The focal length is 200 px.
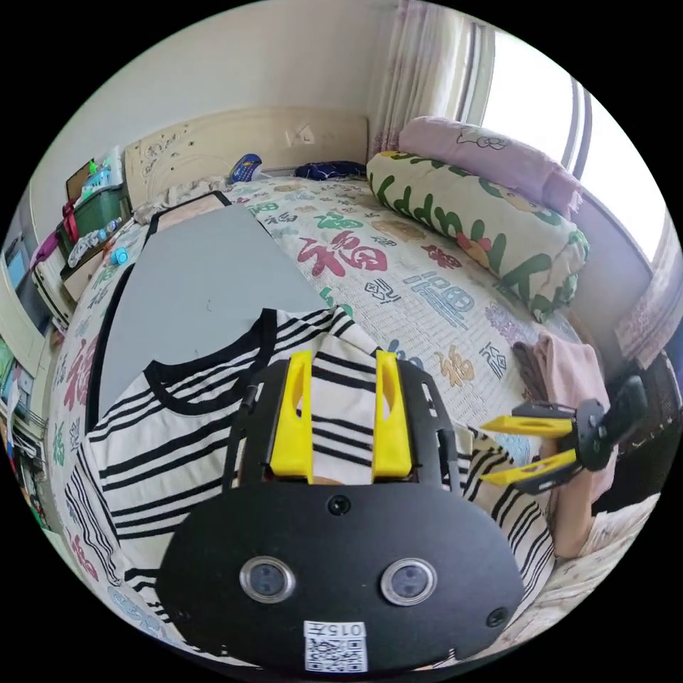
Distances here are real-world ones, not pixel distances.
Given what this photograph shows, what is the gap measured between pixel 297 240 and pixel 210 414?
0.605 m

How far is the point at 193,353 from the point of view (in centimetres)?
33.2

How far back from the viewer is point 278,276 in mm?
492

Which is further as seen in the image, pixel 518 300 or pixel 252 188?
pixel 252 188

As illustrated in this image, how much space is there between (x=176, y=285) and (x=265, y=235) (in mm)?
368

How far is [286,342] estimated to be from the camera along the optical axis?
358 millimetres

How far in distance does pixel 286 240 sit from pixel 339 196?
0.779m

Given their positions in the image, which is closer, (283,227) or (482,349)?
(482,349)

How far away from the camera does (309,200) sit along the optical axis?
0.946m

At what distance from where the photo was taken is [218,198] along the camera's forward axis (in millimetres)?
990

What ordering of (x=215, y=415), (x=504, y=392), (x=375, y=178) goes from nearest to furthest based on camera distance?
(x=215, y=415), (x=504, y=392), (x=375, y=178)

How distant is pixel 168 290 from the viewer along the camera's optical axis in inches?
17.15

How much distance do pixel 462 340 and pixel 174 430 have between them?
24.59 inches

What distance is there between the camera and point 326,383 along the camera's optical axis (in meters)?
0.324

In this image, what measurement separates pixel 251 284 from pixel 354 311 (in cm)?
27.4

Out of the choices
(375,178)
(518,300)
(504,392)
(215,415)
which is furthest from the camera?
(375,178)

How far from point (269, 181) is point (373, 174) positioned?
0.911 m

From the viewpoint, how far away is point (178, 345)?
33.8cm

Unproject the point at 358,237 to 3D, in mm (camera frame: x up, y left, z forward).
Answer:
(425, -55, 692)

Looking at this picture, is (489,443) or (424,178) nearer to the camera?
(489,443)

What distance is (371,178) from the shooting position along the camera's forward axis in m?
0.978

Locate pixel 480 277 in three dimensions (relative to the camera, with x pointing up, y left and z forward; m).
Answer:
(0.285, -0.550, 0.663)

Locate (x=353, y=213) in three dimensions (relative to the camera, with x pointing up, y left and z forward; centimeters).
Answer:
(68.9, -5.1, 87.9)
